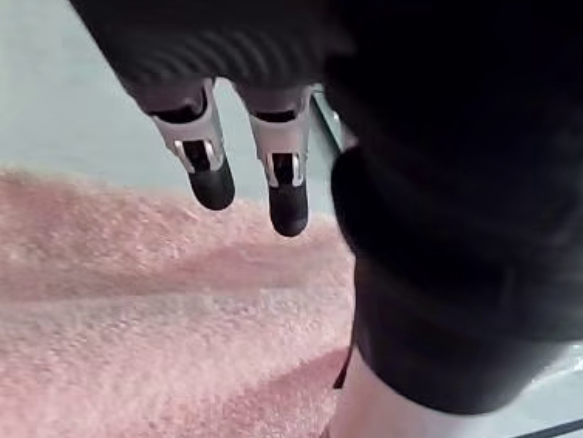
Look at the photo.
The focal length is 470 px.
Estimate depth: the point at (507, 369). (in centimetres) roughly 6.6 centimetres
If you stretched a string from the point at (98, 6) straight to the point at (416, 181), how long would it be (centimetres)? roughly 6.1 centimetres
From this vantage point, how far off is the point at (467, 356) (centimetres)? roughly 6.5 centimetres
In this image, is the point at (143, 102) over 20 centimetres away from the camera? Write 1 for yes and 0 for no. 0
